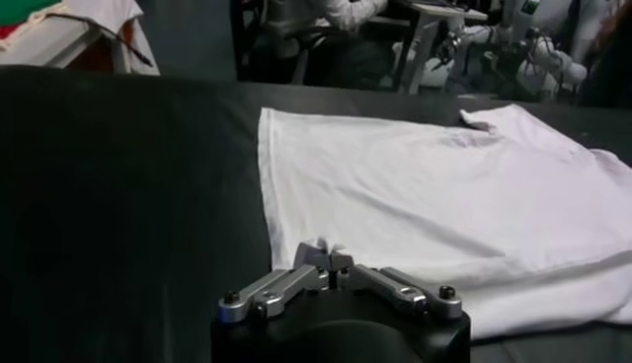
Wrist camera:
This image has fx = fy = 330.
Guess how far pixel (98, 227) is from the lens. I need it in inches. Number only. 11.4
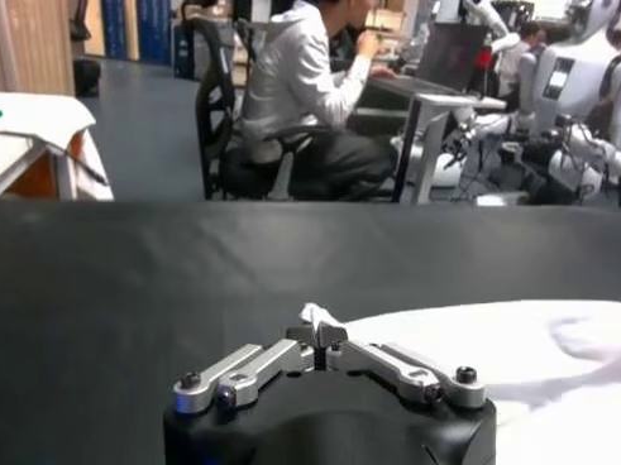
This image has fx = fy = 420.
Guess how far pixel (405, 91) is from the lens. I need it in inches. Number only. 61.4
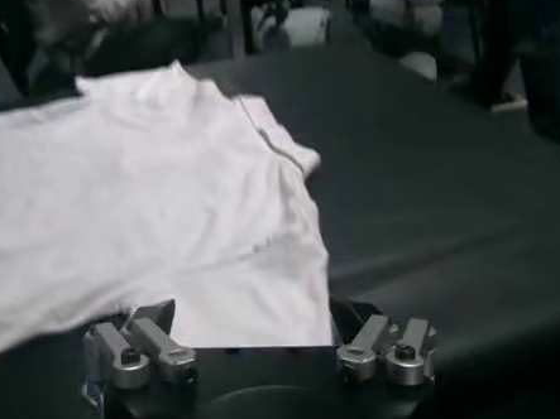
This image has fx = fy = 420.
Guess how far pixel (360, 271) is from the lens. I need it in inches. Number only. 11.7
